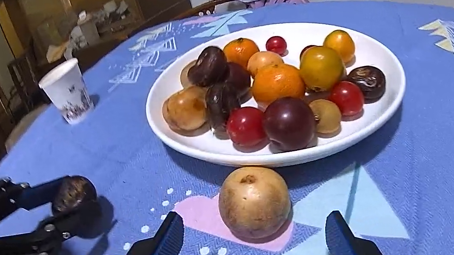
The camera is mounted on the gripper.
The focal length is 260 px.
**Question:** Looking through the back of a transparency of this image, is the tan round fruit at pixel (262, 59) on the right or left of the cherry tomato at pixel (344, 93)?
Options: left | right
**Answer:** right

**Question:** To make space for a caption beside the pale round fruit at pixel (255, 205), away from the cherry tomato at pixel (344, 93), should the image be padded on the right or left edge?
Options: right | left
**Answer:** left

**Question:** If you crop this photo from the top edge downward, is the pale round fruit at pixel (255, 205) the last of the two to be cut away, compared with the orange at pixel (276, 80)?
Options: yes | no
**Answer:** yes

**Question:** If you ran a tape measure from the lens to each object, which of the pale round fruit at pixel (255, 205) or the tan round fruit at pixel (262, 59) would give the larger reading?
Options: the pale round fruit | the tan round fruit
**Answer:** the tan round fruit

